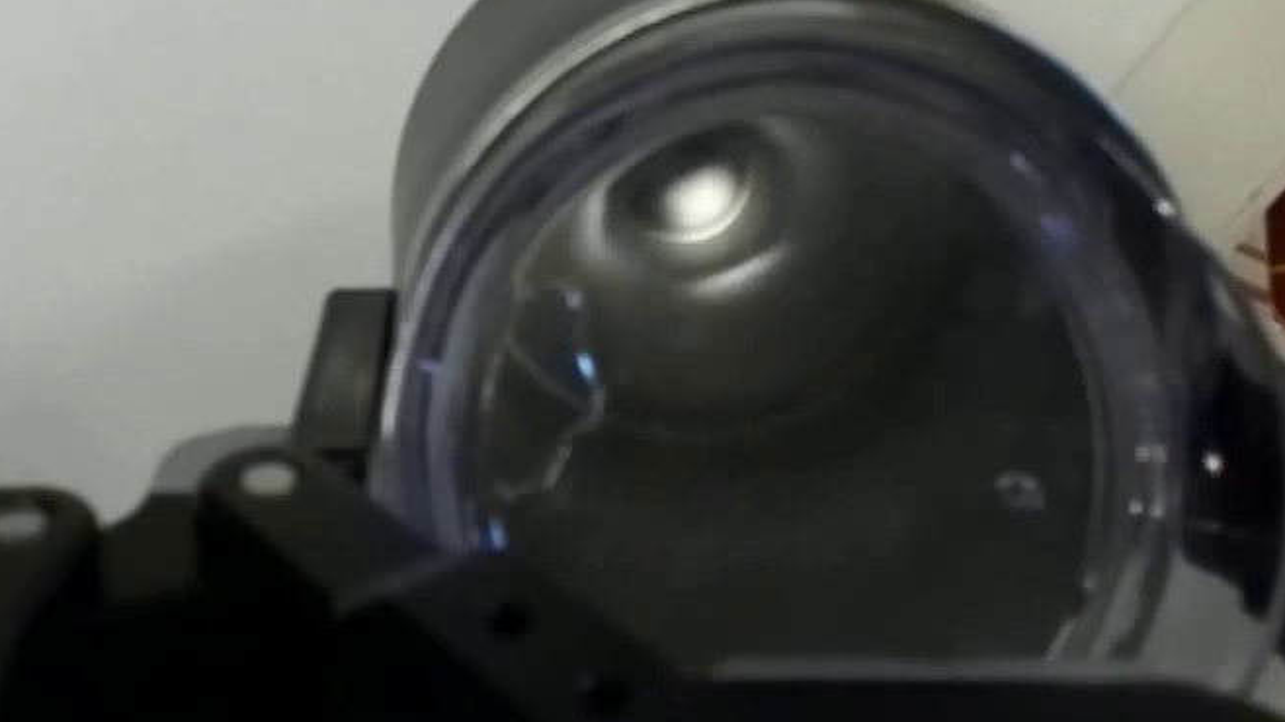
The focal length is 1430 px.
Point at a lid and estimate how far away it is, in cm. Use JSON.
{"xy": [830, 340], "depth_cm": 19.9}
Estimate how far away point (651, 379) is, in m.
0.20
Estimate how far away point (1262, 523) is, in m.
0.14
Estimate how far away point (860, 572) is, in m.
0.17
